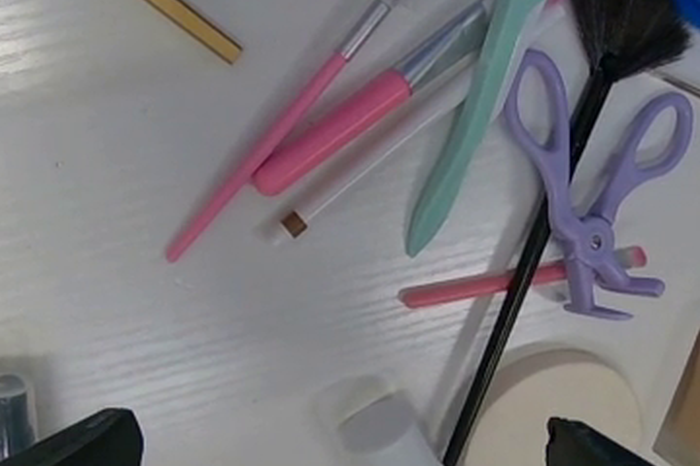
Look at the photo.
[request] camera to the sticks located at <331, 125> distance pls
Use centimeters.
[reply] 24.3 cm.
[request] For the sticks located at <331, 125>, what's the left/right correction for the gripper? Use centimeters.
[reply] Left by 0.7 cm.
